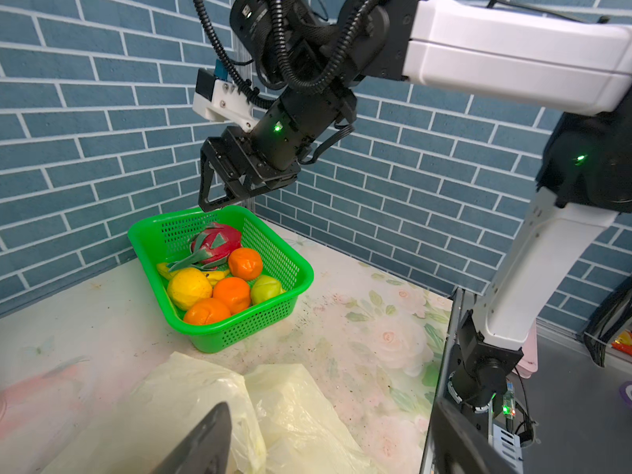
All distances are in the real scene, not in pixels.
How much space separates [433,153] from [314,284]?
40.6cm

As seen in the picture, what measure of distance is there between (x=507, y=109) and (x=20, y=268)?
96.9 cm

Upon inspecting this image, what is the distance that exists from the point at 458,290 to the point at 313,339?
435 millimetres

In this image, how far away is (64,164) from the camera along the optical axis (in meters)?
0.533

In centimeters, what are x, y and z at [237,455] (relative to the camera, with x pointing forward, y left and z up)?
(14.6, 4.5, -11.7)

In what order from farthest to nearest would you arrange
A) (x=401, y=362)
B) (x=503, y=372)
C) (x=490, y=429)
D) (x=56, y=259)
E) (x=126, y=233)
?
(x=126, y=233)
(x=56, y=259)
(x=401, y=362)
(x=490, y=429)
(x=503, y=372)

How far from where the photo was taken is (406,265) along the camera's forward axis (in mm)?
762

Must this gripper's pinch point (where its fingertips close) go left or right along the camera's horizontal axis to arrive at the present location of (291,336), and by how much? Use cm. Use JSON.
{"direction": "left", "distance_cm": 5.1}

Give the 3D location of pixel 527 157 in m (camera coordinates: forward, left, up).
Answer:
(0.535, -0.434, 0.151)

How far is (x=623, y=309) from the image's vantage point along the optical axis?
516mm

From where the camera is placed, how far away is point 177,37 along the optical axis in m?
0.638

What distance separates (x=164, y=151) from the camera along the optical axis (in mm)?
687

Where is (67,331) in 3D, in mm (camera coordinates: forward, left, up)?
(480, 436, -156)

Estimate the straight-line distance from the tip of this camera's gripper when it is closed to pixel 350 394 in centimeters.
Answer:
39.2

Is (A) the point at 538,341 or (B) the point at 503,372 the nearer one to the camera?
(B) the point at 503,372

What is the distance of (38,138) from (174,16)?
354 mm

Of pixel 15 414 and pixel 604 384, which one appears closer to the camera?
pixel 15 414

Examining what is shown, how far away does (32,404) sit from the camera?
1.234ft

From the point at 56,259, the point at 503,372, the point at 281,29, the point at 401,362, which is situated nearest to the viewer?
the point at 281,29

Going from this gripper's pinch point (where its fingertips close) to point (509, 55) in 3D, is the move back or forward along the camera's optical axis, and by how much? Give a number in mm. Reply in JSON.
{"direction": "forward", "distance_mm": 118}

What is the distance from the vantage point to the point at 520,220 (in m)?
0.576

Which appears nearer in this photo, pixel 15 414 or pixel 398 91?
pixel 15 414

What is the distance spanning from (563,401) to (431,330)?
254 mm

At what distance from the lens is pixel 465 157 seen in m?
0.591

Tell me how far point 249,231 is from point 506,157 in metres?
0.605

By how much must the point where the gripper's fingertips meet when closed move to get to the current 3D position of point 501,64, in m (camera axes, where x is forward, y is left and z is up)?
(0.122, -0.142, 0.183)

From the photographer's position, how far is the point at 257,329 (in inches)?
19.76
